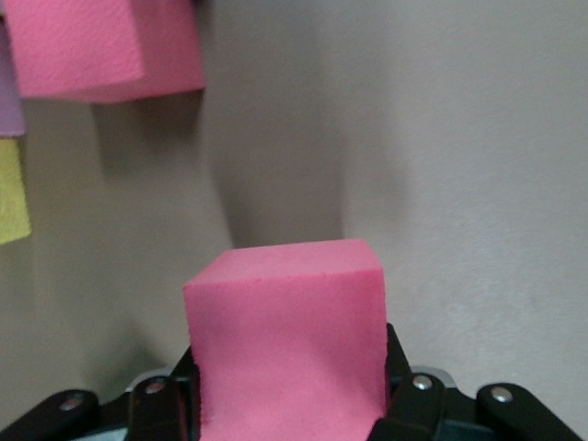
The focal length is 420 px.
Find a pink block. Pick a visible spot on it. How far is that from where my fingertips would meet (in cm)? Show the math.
Where the fingertips would meet: pixel (298, 340), depth: about 16.4 cm
Pink block: pixel (288, 318), depth: about 12.5 cm
Ahead = object depth - fingertip depth = 12.5 - 16.4 = -3.9 cm
Right of the fingertips: about 0.0 cm
Down from the fingertips: about -2.1 cm
Total distance = sqrt(ahead^2 + right^2 + down^2) = sqrt((-3.9)^2 + 0.0^2 + (-2.1)^2) = 4.4 cm
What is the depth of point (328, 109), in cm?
22.5
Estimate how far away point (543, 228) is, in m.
0.218
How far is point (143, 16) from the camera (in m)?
0.178
